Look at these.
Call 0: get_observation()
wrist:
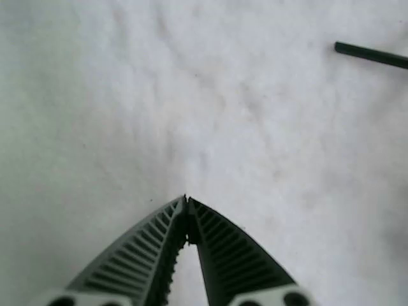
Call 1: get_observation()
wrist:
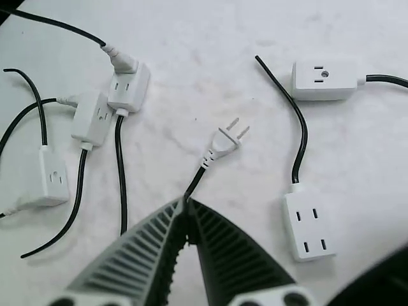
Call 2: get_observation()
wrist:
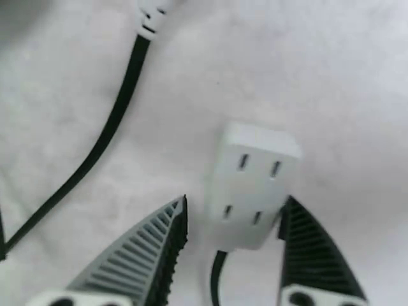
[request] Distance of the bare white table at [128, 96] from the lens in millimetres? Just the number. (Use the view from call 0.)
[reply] 139
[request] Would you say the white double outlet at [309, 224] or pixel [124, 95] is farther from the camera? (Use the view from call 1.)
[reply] pixel [124, 95]
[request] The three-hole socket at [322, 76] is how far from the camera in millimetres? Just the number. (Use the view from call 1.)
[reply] 229
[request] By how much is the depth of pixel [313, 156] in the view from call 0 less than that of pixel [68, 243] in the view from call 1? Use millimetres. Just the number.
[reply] 135
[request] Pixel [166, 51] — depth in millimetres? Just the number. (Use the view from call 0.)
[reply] 133
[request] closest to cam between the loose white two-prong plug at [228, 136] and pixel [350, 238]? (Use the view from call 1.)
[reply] pixel [350, 238]
